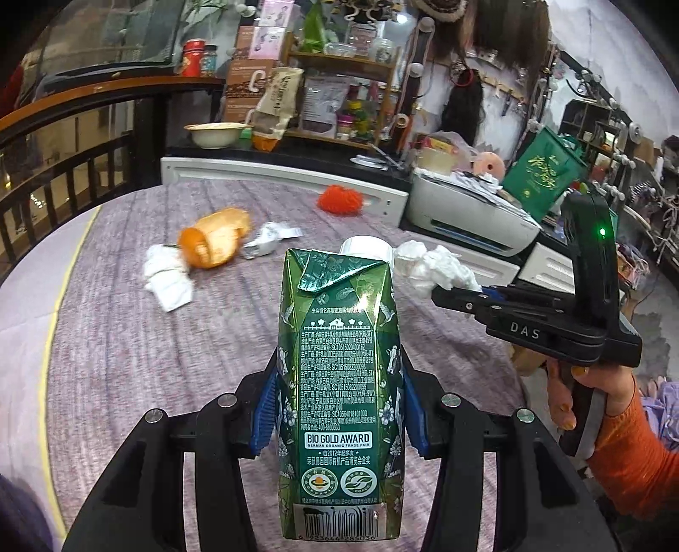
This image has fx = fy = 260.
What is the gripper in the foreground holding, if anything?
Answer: It is holding a green carton with a white cap.
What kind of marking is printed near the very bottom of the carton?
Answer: A black-and-white barcode
How wide do my fingers need to spread to hold the red scrubber at (341, 199)? Measure in cm. Roughly is fine.
Answer: I'd say 5 cm.
I want the one farther from the camera, the flat white tissue at (168, 276) or the purple-grey counter at (128, 360).
Answer: The flat white tissue is deeper.
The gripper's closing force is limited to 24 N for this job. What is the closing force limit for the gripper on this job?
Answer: The closing force limit is 24 N.
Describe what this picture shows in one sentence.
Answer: A black gripper with blue pads holds a green carton over a greyish table scattered with orange peel and crumpled tissues, while a person on the right holds another black gripper in a cluttered room.
